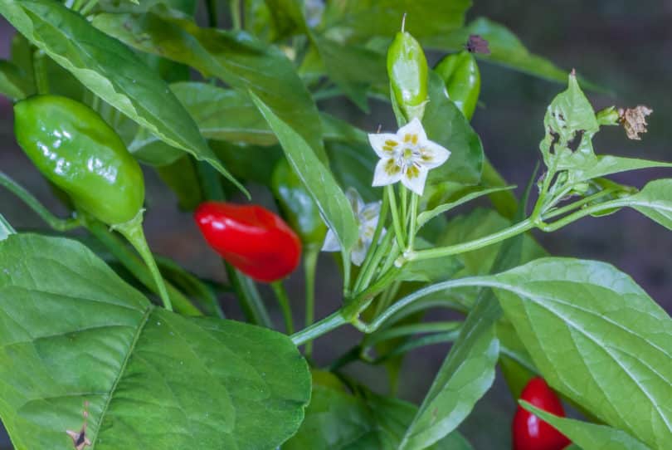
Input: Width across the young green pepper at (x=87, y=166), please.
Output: 2.0 cm
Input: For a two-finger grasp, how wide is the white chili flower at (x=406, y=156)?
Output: 1.7 cm
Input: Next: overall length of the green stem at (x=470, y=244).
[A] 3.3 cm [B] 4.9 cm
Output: [A] 3.3 cm
